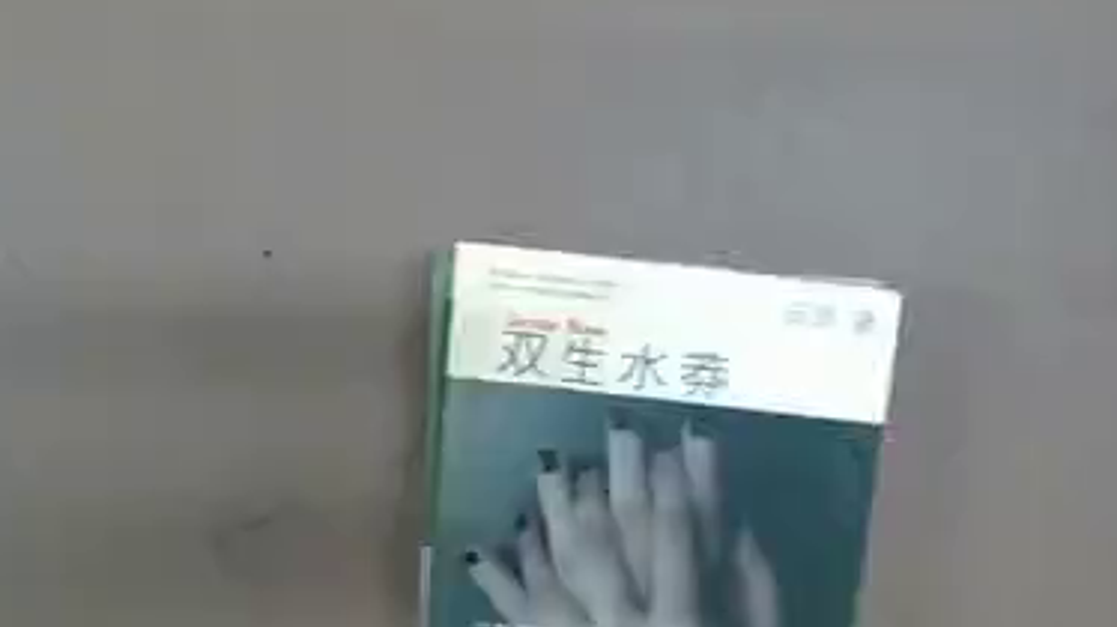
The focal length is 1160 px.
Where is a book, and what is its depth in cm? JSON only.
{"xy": [655, 437], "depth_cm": 43.7}
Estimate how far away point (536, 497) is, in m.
0.441
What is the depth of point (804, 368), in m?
0.431
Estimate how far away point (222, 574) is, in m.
0.489
